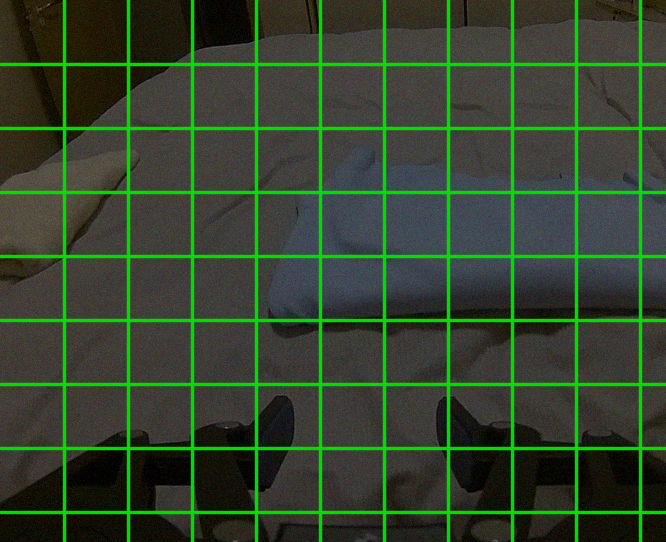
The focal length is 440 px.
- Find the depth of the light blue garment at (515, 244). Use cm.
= 34.0
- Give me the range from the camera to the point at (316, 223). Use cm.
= 40.9
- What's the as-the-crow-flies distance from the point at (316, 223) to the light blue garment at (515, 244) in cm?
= 18.0
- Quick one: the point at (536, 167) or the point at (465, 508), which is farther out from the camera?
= point at (536, 167)
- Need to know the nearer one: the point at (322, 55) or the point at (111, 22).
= point at (322, 55)
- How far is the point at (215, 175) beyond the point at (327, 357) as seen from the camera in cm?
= 27.7
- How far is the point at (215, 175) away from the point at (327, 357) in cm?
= 37.8
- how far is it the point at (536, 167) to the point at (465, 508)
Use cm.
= 44.9
